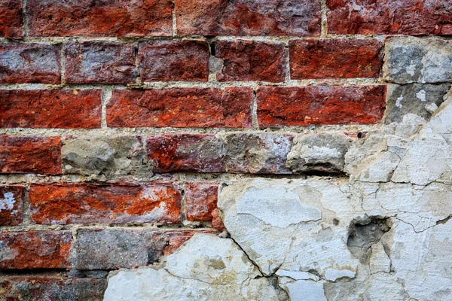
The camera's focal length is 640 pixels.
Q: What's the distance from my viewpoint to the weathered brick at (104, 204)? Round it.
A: Approximately 42 in.
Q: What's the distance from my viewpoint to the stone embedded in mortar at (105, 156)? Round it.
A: Approximately 42 in.
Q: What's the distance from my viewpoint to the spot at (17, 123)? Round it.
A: Approximately 42 in.
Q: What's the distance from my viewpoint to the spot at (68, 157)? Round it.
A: Approximately 42 in.
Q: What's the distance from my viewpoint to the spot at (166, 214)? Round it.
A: Approximately 42 in.
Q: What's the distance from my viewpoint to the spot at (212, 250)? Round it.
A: Approximately 41 in.
